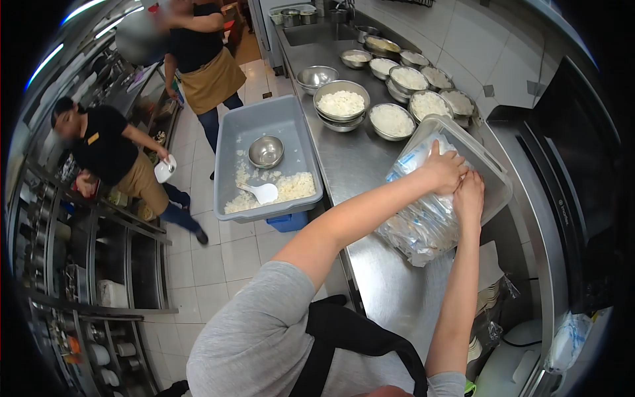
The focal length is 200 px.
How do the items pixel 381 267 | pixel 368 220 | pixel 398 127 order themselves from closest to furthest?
pixel 368 220 < pixel 381 267 < pixel 398 127

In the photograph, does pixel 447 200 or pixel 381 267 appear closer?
pixel 447 200

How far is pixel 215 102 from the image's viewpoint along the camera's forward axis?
115.8 cm

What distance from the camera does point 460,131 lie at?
0.266 meters

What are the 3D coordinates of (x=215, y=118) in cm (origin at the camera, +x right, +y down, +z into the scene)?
(-74.6, -63.8, 124.6)

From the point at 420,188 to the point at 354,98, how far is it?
16.66 inches

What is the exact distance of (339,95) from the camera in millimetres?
597

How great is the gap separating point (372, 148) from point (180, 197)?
1536 millimetres

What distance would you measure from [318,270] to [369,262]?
300mm

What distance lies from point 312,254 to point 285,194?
1.705 ft

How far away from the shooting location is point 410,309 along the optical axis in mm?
459

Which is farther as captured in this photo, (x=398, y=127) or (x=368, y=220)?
(x=398, y=127)

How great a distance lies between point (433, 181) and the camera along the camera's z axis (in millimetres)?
314

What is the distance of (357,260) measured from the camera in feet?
1.717

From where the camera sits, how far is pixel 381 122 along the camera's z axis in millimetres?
626

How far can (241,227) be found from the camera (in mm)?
1428

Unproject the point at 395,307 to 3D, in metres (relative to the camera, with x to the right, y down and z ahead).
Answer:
(0.205, 0.269, 0.466)

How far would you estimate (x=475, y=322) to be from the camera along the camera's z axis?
42.6 cm

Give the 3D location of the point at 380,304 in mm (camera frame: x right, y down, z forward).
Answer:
(163, 256, 472)

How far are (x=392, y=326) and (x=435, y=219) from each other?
0.998 ft

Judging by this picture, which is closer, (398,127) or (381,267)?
(381,267)

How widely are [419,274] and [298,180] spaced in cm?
56.1

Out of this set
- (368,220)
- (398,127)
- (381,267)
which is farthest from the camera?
(398,127)
